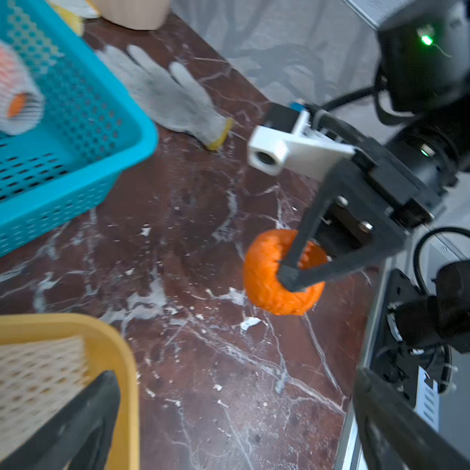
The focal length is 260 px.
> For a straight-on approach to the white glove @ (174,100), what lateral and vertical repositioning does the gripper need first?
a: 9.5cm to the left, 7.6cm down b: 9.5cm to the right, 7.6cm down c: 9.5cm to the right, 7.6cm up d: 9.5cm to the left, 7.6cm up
d: 9.5cm to the left, 7.6cm up
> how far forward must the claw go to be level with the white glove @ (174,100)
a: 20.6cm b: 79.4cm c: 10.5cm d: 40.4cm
d: 40.4cm
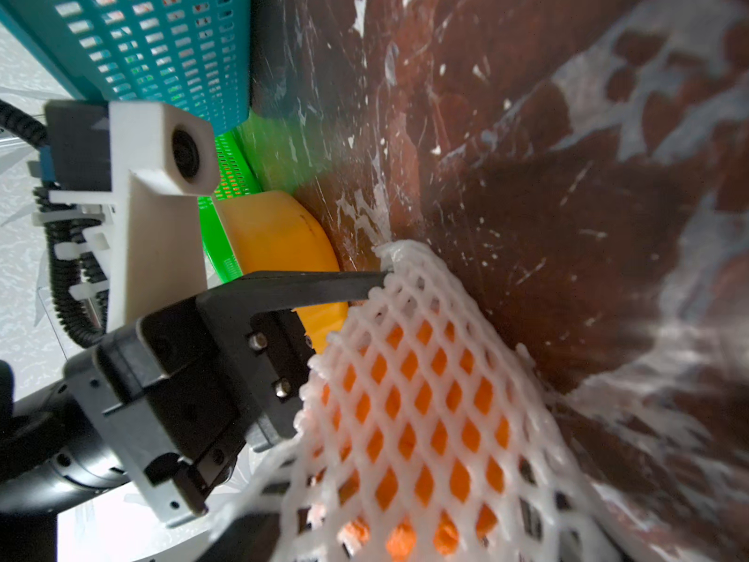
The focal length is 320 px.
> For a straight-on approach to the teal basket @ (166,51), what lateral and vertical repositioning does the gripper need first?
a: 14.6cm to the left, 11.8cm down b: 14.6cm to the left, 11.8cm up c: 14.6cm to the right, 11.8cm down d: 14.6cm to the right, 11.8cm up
b: 14.6cm to the left, 11.8cm up
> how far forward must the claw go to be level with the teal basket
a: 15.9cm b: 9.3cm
a: 15.9cm
